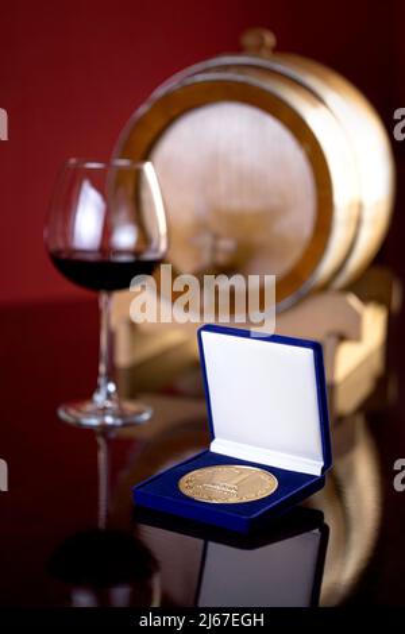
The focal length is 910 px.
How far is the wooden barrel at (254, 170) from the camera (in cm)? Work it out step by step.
Opposite edges: (203, 61), (340, 289)
True size ≈ 28.4 cm
Size in the image = sqrt((340 - 203)^2 + (289 - 61)^2) = 266 px
Depth = focal length * true size / size in the image = 910 * 28.4 / 266 = 97.2 cm
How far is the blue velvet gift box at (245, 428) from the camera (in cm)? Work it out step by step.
Opposite edges: (231, 327), (231, 531)
True size ≈ 13.1 cm
Size in the image = 531 - 327 = 204 px
Depth = focal length * true size / size in the image = 910 * 13.1 / 204 = 58.4 cm
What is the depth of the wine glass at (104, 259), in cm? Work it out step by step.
Opposite edges: (105, 162), (105, 428)
True size ≈ 22.9 cm
Size in the image = 428 - 162 = 266 px
Depth = focal length * true size / size in the image = 910 * 22.9 / 266 = 78.3 cm
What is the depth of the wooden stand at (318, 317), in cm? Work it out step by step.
Opposite edges: (114, 335), (387, 339)
True size ≈ 28.2 cm
Size in the image = sqrt((387 - 114)^2 + (339 - 335)^2) = 273 px
Depth = focal length * true size / size in the image = 910 * 28.2 / 273 = 94.0 cm
